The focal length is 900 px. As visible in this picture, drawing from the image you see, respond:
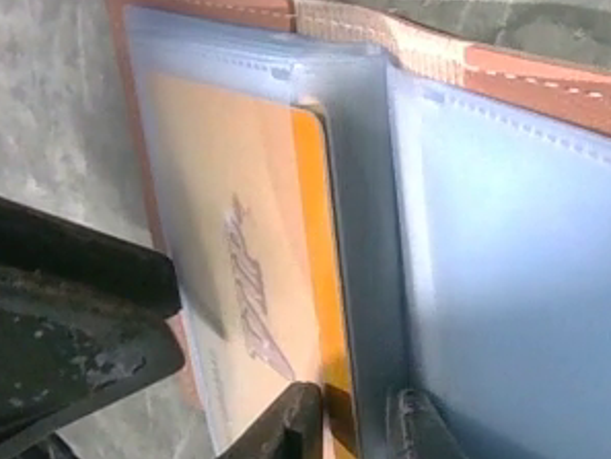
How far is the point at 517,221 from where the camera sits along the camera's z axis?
110mm

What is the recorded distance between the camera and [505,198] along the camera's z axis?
111 millimetres

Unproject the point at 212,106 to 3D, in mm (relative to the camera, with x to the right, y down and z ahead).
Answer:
(-15, -20, 150)

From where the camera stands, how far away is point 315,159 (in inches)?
5.02

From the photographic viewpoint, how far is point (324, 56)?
0.127 m

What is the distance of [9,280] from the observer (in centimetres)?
16.2

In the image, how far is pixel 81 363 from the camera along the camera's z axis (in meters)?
0.168

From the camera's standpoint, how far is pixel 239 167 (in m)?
0.148

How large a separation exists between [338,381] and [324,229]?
0.085 feet

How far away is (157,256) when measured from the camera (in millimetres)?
188

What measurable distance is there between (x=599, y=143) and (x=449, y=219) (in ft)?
0.093

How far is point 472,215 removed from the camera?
0.384 ft

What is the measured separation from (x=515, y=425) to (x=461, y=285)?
0.021m

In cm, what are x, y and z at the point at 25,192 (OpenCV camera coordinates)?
(-8.6, -1.1, 28.7)

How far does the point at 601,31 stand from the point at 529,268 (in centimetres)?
3.0

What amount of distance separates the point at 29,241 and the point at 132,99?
1.65 inches

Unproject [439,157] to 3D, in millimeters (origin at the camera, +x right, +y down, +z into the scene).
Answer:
(18, -10, 120)
